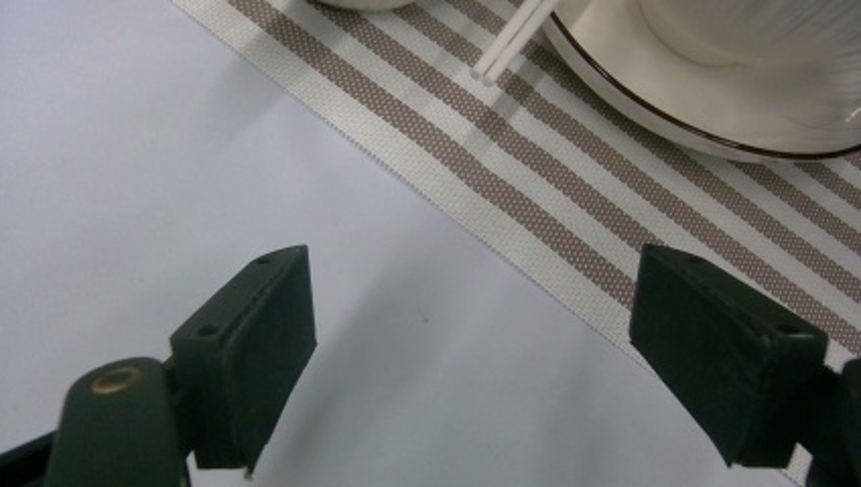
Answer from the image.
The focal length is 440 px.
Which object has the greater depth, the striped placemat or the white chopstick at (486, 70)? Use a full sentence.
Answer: Comparing how far the striped placemat and the white chopstick at (486, 70) are from the camera, the farther is the striped placemat.
